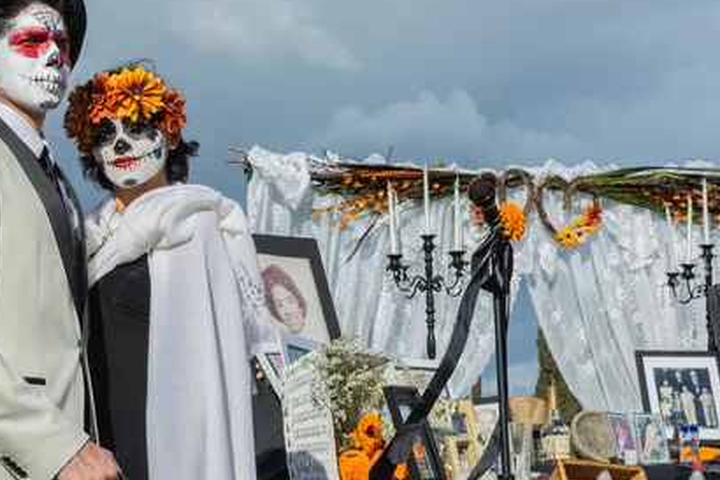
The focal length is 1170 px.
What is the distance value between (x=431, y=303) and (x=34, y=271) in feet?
17.6

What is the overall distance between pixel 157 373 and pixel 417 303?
288 inches

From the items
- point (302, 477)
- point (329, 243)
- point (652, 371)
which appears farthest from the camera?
point (329, 243)

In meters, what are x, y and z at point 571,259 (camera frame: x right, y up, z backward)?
(1.80, -0.16, -9.96)

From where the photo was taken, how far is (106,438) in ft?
6.97

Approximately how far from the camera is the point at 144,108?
2.60 meters

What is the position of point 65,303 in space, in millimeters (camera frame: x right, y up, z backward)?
(-484, -104, -1911)

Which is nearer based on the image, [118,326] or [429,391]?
[118,326]

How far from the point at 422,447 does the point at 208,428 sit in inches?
49.6

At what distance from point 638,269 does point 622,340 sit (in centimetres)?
64

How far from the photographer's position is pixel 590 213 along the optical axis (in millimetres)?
3951

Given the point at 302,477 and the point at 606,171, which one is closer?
the point at 302,477

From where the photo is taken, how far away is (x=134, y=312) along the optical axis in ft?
7.36

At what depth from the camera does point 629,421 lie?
5941 mm

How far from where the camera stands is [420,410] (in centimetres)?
315

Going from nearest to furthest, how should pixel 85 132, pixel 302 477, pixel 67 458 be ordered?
1. pixel 67 458
2. pixel 85 132
3. pixel 302 477

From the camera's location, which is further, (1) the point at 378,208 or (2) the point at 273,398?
(1) the point at 378,208

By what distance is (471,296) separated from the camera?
302 cm

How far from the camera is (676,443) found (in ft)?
20.8

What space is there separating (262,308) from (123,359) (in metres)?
0.57

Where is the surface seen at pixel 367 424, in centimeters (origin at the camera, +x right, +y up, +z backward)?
(2, -56, -353)

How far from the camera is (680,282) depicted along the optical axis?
32.3 ft

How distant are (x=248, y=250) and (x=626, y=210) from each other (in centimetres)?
782
